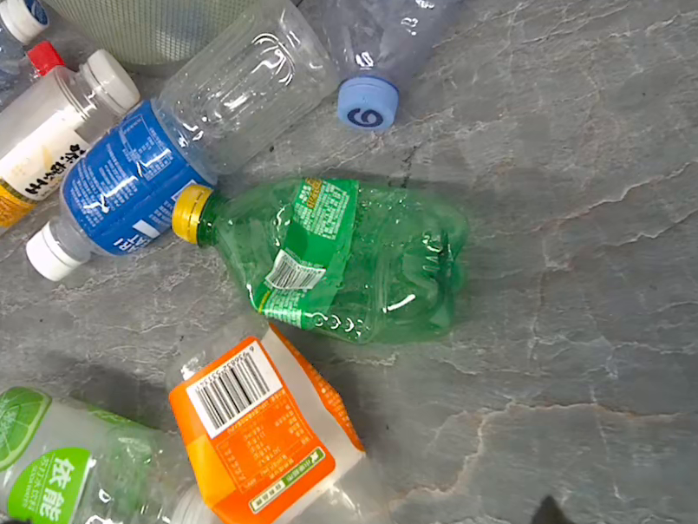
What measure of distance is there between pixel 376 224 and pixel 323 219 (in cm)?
2.8

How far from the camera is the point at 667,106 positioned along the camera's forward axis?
0.308m

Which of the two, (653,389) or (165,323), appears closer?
(653,389)

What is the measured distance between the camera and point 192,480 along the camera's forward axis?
0.941ft

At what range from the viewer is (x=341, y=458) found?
266mm

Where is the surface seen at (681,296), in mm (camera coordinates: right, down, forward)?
(148, 13, 285)

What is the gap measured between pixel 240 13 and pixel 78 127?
0.126 m

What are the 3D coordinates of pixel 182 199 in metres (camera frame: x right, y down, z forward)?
(-0.091, -0.032, 0.307)

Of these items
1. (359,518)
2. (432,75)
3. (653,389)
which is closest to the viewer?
(359,518)

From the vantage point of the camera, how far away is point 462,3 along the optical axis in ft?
1.132

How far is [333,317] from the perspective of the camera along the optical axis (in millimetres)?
284

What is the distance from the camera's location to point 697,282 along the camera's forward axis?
285 millimetres

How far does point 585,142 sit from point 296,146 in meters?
0.159

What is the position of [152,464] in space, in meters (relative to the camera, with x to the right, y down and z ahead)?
(-0.100, 0.095, 0.291)

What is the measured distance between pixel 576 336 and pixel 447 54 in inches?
6.45

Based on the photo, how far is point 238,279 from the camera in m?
0.296

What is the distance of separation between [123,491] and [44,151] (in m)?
0.205

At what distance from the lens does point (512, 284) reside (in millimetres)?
304

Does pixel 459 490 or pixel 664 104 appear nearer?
pixel 459 490

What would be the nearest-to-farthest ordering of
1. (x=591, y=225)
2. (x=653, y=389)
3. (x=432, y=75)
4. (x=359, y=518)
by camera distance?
(x=359, y=518) < (x=653, y=389) < (x=591, y=225) < (x=432, y=75)

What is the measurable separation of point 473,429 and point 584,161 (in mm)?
137

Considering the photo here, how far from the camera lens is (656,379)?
0.915ft

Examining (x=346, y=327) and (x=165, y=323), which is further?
(x=165, y=323)
